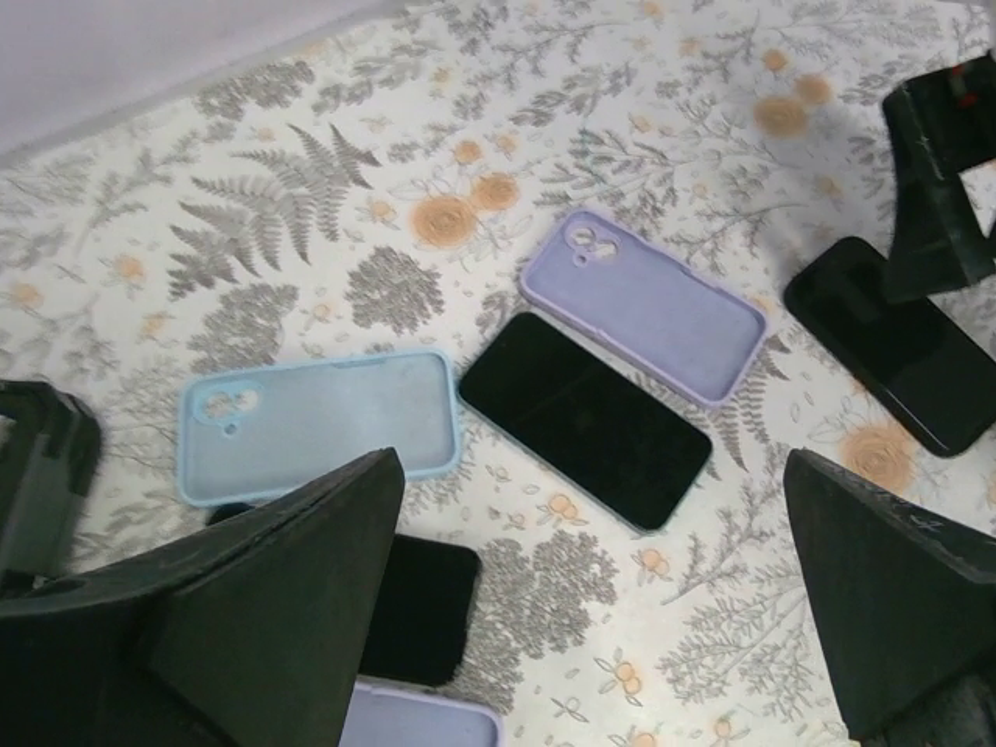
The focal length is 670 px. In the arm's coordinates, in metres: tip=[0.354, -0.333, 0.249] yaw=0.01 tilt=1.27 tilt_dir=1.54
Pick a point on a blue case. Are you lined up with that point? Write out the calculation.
Blue case: at (277, 420)
Spot straight below the gripper: (542, 581)
Gap right in the image ≈ -0.153 m
Gap up in the image ≈ 0.086 m
Image right, in the arm's axes = (cos(yaw), sin(yaw)) = (cos(0.01), sin(0.01)) = (1.000, 0.010)
Image up, in the arm's axes = (-sin(yaw), cos(yaw)) = (-0.010, 1.000)
Move = gap right × image right + gap up × image up = -0.153 × (1.000, 0.010) + 0.086 × (-0.010, 1.000) = (-0.154, 0.084) m
Target = tip + move = (0.354, -0.333) + (-0.154, 0.084) = (0.200, -0.249) m
Length of the move = √((-0.154)² + 0.084²) = 0.175 m
Lined up (within 0.02 m)? 0.175 ≥ 0.02, so no
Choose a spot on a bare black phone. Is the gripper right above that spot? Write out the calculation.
Bare black phone: at (900, 346)
Spot straight below the gripper: (542, 581)
Gap right in the image ≈ 0.223 m
Gap up in the image ≈ 0.145 m
Image right, in the arm's axes = (cos(yaw), sin(yaw)) = (cos(0.01), sin(0.01)) = (1.000, 0.010)
Image up, in the arm's axes = (-sin(yaw), cos(yaw)) = (-0.010, 1.000)
Move = gap right × image right + gap up × image up = 0.223 × (1.000, 0.010) + 0.145 × (-0.010, 1.000) = (0.222, 0.147) m
Target = tip + move = (0.354, -0.333) + (0.222, 0.147) = (0.576, -0.186) m
Length of the move = √(0.222² + 0.147²) = 0.266 m
Lined up (within 0.02 m)? 0.266 ≥ 0.02, so no
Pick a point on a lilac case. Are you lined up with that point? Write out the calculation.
Lilac case: at (631, 296)
Spot straight below the gripper: (542, 581)
Gap right in the image ≈ 0.052 m
Gap up in the image ≈ 0.175 m
Image right, in the arm's axes = (cos(yaw), sin(yaw)) = (cos(0.01), sin(0.01)) = (1.000, 0.010)
Image up, in the arm's axes = (-sin(yaw), cos(yaw)) = (-0.010, 1.000)
Move = gap right × image right + gap up × image up = 0.052 × (1.000, 0.010) + 0.175 × (-0.010, 1.000) = (0.050, 0.176) m
Target = tip + move = (0.354, -0.333) + (0.050, 0.176) = (0.404, -0.157) m
Length of the move = √(0.050² + 0.176²) = 0.183 m
Lined up (within 0.02 m)? 0.183 ≥ 0.02, so no
